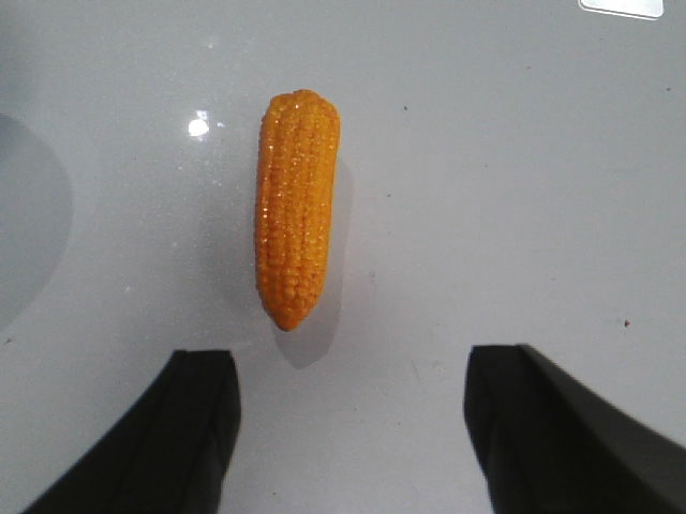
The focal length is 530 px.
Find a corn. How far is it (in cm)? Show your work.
Location: (301, 123)
Opposite edges: (281, 327), (304, 90)
Apparent span = sqrt((304 - 281)**2 + (327 - 90)**2) = 238 px
Actual span ~ 13.5 cm
Depth = focal length * actual span / apparent span = 530 * 13.5 / 238 = 30.1 cm
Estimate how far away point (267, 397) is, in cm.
28.6
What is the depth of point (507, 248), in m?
0.325
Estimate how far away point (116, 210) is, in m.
0.313
